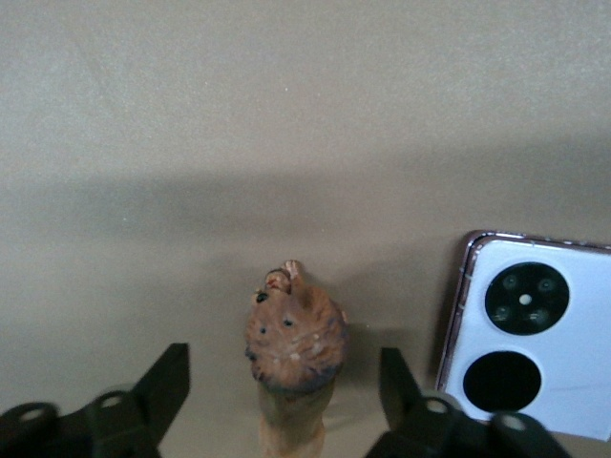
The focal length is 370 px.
the pale lavender phone lateral position vs fingertips:
3.8in to the right
the lion statue lateral position vs fingertips:
0.2in to the right
